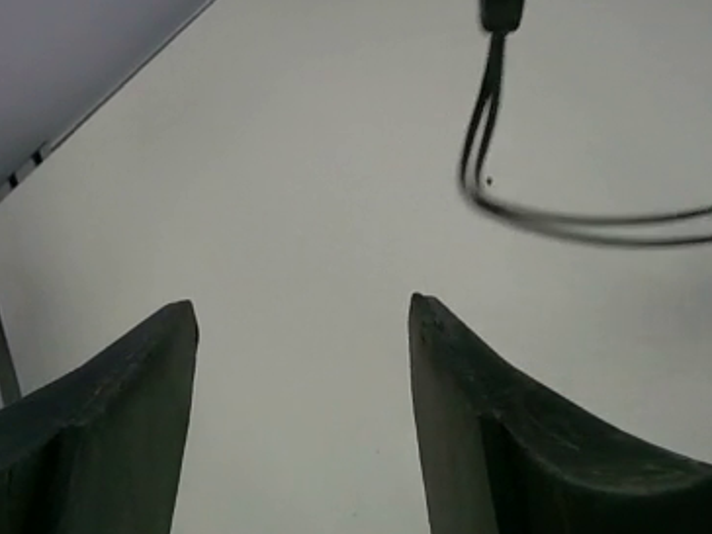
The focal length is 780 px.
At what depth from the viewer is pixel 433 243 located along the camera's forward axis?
1.277 ft

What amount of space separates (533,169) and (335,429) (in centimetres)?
15.7

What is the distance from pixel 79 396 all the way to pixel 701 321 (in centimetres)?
27.0

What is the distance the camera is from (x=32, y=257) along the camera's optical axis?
1.847ft

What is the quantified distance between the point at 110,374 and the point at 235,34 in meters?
0.517

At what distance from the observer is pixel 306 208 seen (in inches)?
17.54

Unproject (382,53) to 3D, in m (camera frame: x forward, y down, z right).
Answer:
(0.482, -0.135, 0.016)

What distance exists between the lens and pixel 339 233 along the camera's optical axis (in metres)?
0.423

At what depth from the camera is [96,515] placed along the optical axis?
0.287 feet

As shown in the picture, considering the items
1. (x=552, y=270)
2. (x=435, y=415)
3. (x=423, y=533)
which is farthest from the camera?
(x=552, y=270)

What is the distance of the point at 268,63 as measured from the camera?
21.22 inches

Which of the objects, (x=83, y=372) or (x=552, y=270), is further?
(x=552, y=270)

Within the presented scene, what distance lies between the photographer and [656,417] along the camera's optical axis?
298 millimetres

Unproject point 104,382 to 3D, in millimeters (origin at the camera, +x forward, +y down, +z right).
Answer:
(101, 15, -33)

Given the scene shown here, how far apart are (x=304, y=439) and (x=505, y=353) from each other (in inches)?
4.06

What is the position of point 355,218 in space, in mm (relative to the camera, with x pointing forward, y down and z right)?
(424, -27, -1)

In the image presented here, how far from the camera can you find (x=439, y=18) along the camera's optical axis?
18.62 inches

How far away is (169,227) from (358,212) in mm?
145

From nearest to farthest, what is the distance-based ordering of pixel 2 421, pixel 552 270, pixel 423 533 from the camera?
pixel 2 421, pixel 423 533, pixel 552 270

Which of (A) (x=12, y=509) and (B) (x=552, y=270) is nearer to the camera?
(A) (x=12, y=509)

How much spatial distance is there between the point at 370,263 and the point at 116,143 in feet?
0.925

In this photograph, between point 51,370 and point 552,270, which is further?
point 51,370

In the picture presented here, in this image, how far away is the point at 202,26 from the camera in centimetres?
61.1
